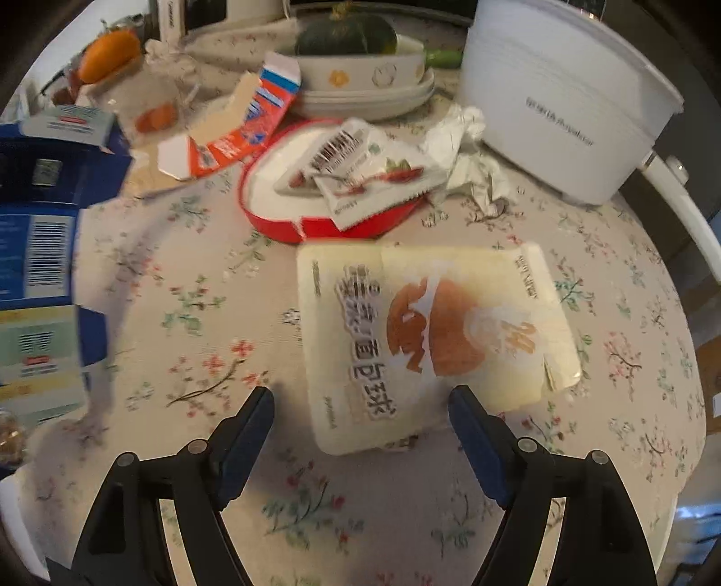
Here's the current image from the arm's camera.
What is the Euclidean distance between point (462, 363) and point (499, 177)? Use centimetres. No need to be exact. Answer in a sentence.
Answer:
The real-world distance between point (462, 363) and point (499, 177) is approximately 13 centimetres.
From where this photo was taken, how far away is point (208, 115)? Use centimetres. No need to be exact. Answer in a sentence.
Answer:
Point (208, 115) appears at a camera distance of 24 centimetres.
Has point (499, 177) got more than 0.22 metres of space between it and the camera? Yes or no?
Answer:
no
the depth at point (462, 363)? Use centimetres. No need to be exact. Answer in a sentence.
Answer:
Relative to the camera, point (462, 363) sits at a depth of 13 centimetres.
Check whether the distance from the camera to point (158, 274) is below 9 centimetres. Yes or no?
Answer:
no
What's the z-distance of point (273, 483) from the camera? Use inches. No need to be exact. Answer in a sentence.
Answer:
Point (273, 483) has a depth from the camera of 4 inches.
